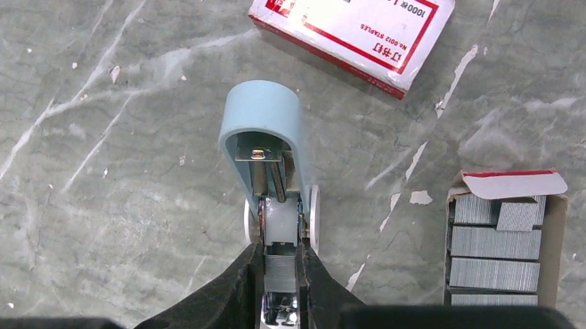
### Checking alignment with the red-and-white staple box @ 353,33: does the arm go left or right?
That's right.

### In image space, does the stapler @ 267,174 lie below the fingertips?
No.

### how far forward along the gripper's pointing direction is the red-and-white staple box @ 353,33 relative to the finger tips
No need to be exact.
6 cm more.

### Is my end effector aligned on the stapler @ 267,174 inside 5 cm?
Yes.

